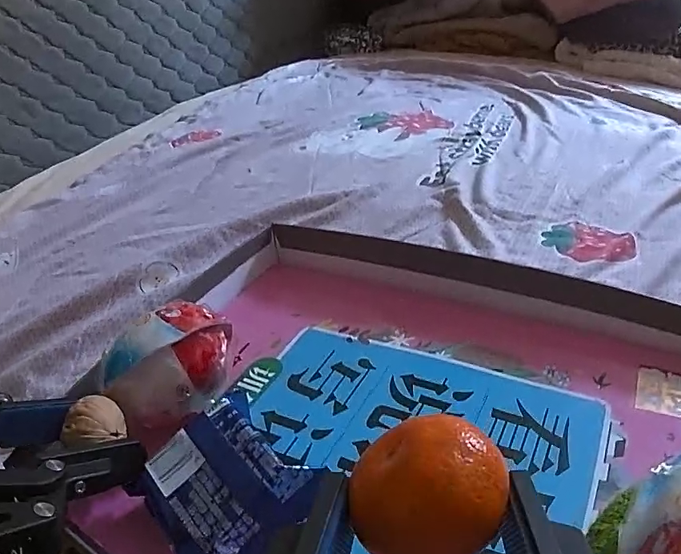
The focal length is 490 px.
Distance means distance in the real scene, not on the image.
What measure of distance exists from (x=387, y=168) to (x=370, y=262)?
17.5cm

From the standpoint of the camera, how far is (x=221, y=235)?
1.198 feet

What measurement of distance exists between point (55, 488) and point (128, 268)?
0.23 metres

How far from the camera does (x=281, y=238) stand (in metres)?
0.33

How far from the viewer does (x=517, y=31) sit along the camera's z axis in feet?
3.35

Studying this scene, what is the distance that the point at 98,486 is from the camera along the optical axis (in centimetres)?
15.5

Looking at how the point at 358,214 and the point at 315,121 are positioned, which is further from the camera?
the point at 315,121

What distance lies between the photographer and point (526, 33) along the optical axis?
1.01 metres

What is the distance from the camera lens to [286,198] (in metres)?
0.42

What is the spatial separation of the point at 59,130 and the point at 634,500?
0.87 meters

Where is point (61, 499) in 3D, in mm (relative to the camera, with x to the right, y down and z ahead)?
(-93, 65, 127)

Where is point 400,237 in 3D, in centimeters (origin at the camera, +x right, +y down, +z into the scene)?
(4.3, -2.9, 35.3)

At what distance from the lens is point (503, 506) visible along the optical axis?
0.09 metres

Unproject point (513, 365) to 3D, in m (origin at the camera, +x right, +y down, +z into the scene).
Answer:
(0.085, 0.043, 0.229)

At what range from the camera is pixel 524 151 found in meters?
0.46

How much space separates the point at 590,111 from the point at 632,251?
0.36 meters

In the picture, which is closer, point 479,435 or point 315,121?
point 479,435

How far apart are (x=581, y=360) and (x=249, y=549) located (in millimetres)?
181

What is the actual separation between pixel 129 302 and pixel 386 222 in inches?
7.68

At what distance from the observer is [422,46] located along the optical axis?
3.724 ft

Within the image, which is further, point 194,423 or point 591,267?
point 591,267

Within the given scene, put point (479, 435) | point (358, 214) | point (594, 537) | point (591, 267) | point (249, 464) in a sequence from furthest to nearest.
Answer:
point (358, 214) > point (591, 267) > point (249, 464) > point (594, 537) > point (479, 435)

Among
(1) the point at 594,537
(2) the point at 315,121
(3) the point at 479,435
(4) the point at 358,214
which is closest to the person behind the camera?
(3) the point at 479,435
